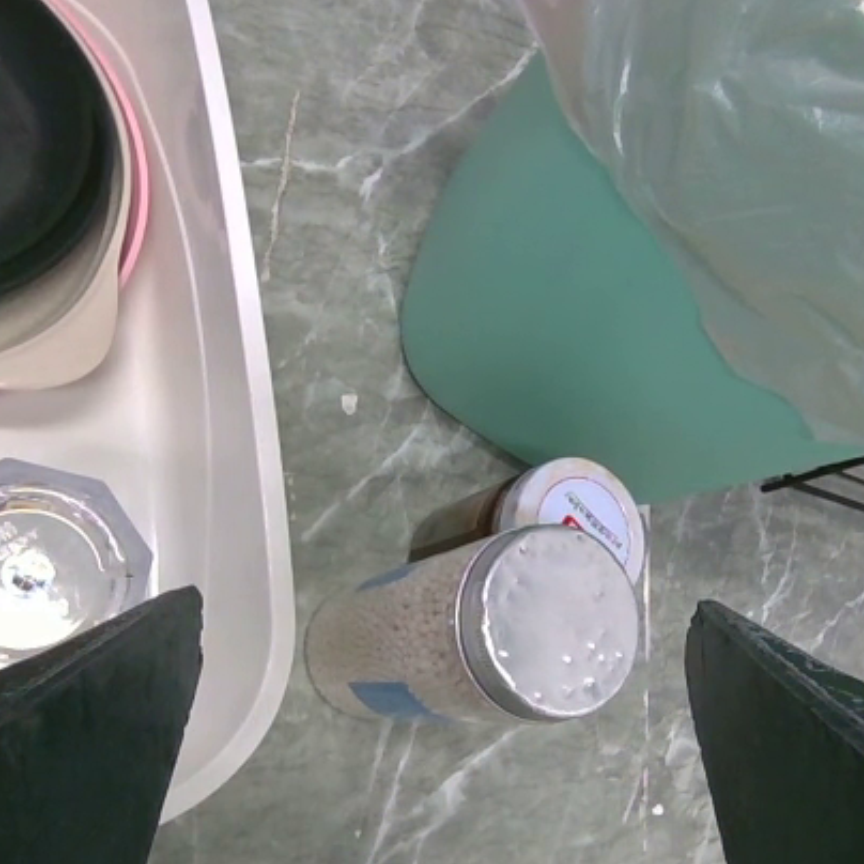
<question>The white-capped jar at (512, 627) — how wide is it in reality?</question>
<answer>~5.5cm</answer>
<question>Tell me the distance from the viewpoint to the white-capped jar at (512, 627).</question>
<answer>~23.4cm</answer>
